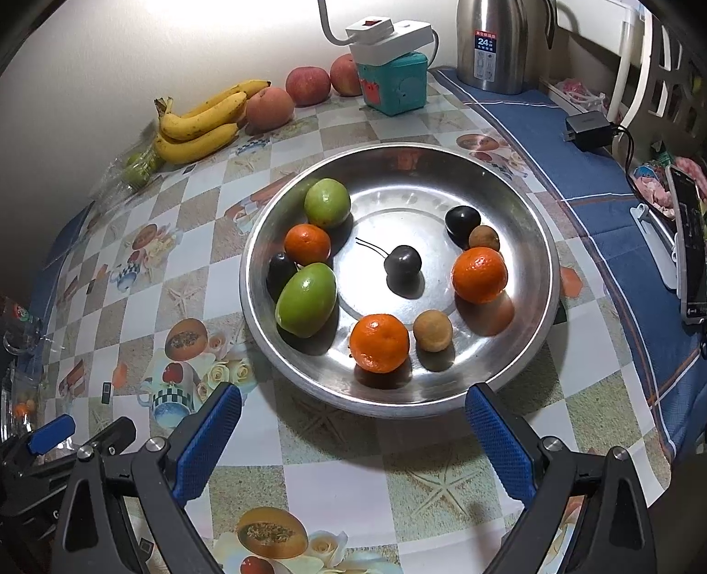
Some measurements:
Determine whether point [460, 476] is located at a distance greater than 67 millimetres from the camera. Answer yes or no.
Yes

Locate the wide steel bowl with one point.
[399, 184]

Judging by depth only, is point [162, 228] nearer to the viewer than point [234, 322]? Answer yes or no.
No

